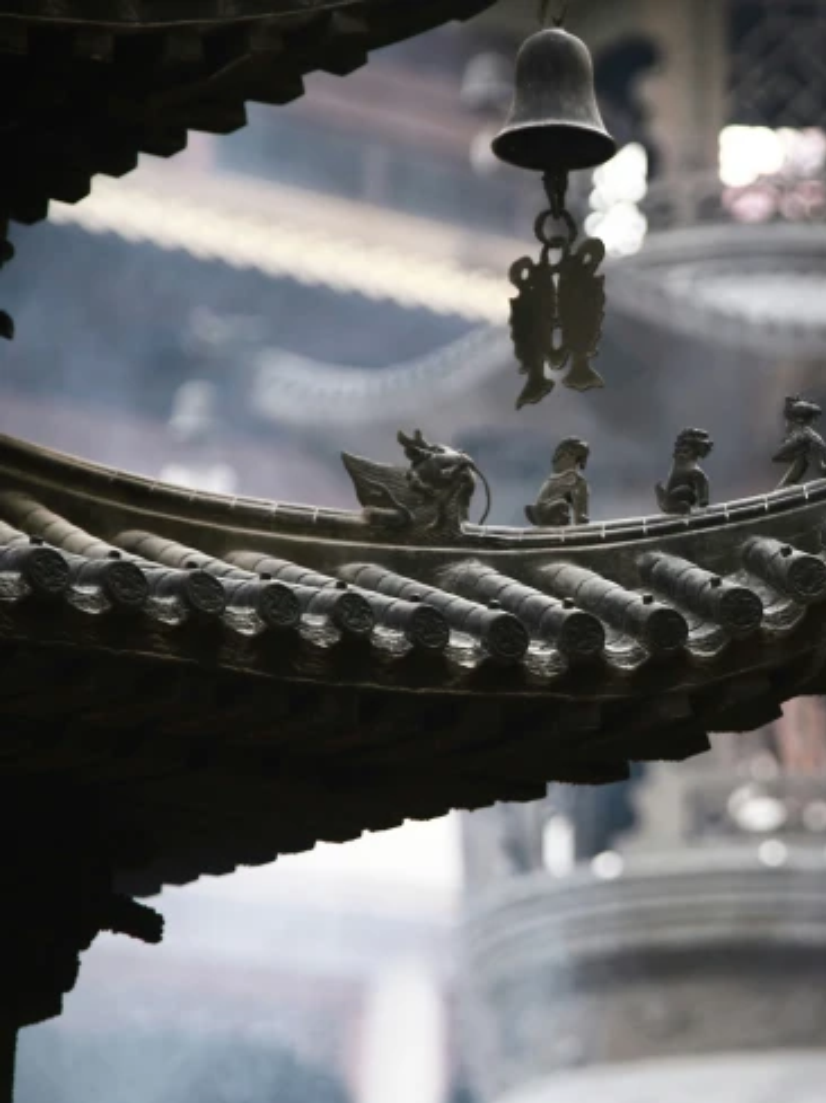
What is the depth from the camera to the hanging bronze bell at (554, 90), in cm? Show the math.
Edges: (555, 26), (554, 172)
True size across the view ~ 27.8 cm
Size in the image = sqrt((555 - 554)**2 + (172 - 26)**2) = 146 px
Focal length ~ 5670 px
Distance = focal length * true size / size in the image = 5670 * 27.8 / 146 = 1079.6 cm
